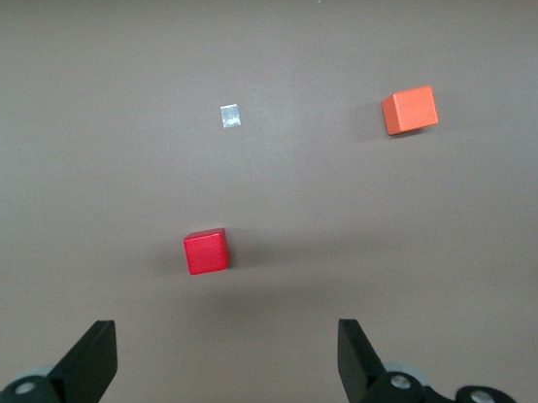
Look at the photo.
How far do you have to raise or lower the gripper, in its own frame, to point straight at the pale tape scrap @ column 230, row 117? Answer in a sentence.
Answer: In the gripper's frame, the pale tape scrap @ column 230, row 117 sits relative to its pointing line, up or down, at 0.125 m up.
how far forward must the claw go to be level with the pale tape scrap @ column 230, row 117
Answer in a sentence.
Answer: In the gripper's forward direction, the gap from the tips to the pale tape scrap @ column 230, row 117 measures 0.376 m.
